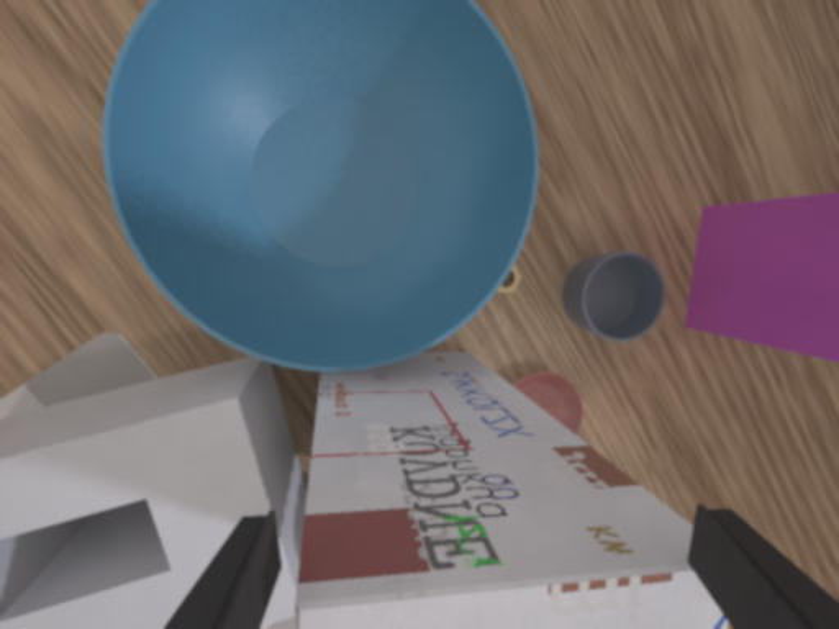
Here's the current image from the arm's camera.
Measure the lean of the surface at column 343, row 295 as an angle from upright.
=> 50 degrees
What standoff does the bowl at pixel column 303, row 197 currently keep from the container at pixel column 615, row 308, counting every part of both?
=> 59 mm
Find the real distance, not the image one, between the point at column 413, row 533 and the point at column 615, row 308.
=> 221 mm
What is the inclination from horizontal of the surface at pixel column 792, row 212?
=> 90 degrees
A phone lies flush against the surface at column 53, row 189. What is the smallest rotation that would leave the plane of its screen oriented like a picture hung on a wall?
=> 90 degrees
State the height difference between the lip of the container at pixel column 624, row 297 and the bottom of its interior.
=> 20 mm
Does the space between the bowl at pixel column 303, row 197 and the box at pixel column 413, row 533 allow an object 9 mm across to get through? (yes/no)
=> no
